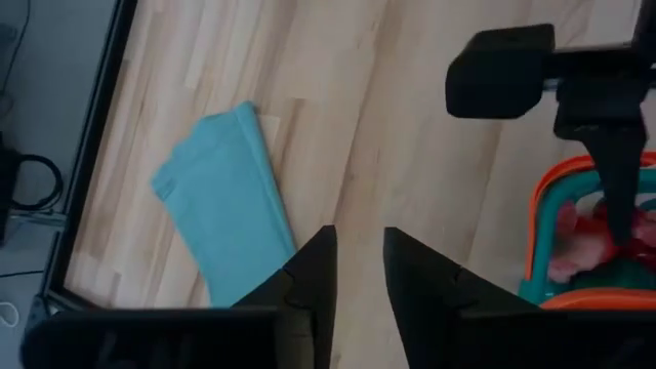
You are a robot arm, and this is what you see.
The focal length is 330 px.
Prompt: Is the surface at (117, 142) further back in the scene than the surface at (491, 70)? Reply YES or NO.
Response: YES

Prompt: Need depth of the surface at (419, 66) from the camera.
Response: Somewhere near 340 millimeters.

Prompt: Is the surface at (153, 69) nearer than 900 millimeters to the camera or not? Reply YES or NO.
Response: YES

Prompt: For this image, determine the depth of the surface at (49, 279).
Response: I'd estimate 477 millimeters.

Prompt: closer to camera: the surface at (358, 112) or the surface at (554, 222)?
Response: The surface at (554, 222) is closer.

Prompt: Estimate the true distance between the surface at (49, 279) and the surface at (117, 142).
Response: Roughly 221 millimeters in a straight line.

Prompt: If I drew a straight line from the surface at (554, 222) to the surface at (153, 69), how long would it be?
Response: About 509 millimeters apart.

